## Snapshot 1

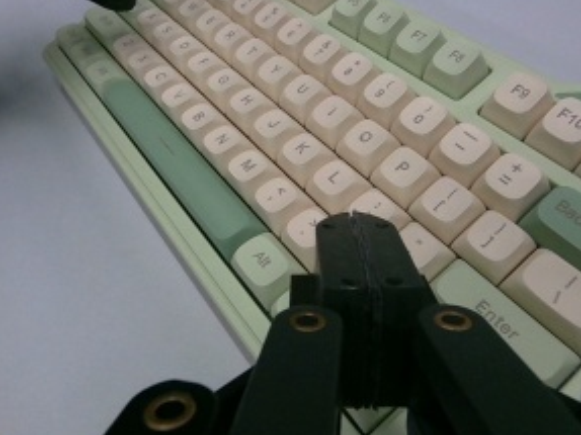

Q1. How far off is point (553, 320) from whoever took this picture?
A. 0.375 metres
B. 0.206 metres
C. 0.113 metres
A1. C

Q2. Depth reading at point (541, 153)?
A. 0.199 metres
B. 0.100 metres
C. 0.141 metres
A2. C

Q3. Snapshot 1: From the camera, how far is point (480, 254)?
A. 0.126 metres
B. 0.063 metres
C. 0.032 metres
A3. A

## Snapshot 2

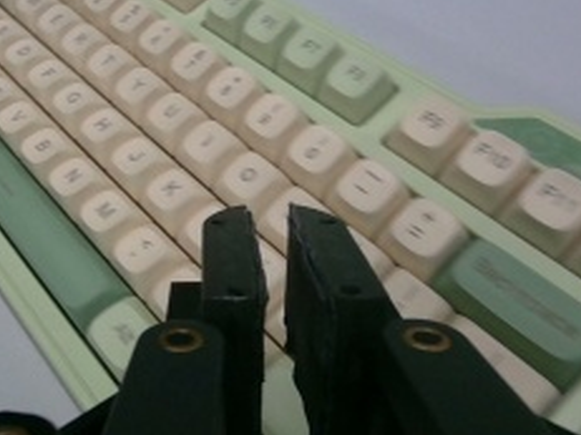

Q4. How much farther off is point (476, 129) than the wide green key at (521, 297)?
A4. 0.027 metres

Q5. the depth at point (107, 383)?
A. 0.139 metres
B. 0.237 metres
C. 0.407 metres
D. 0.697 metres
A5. A

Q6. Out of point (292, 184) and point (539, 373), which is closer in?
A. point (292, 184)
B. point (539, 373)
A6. B

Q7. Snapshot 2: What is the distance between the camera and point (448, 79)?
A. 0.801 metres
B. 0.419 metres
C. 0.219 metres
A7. C

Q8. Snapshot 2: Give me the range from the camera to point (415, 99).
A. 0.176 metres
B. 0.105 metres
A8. A

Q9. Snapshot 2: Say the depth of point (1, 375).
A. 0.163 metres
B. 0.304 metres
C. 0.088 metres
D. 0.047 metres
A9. A

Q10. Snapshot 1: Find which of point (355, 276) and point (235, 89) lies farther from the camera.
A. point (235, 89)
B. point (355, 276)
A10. A

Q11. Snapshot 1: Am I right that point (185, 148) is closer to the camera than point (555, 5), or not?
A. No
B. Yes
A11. B

